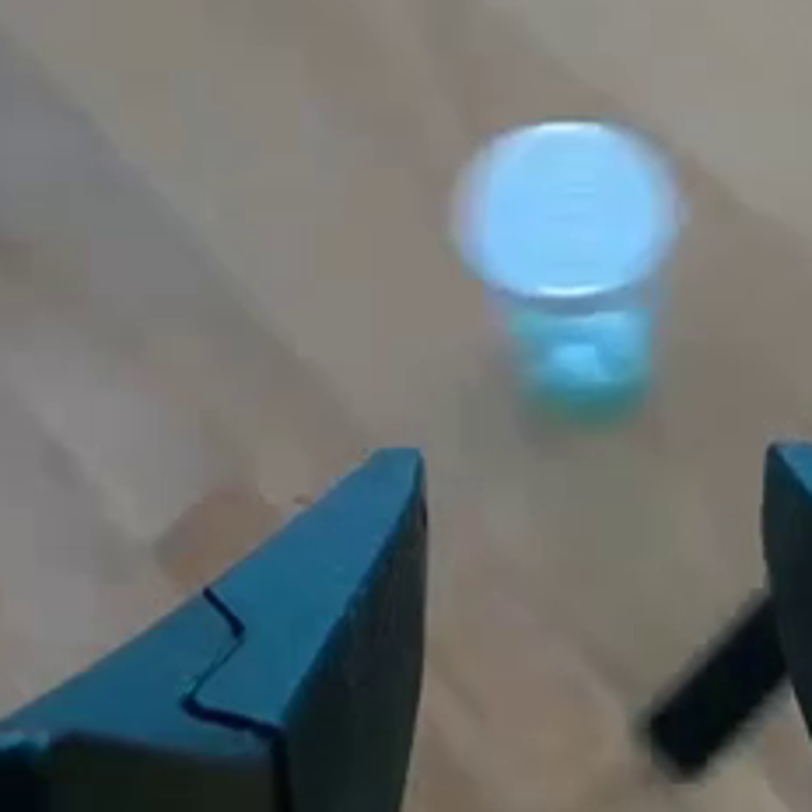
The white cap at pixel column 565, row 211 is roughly 3 centimetres across.
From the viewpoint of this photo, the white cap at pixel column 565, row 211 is 15 centimetres away.
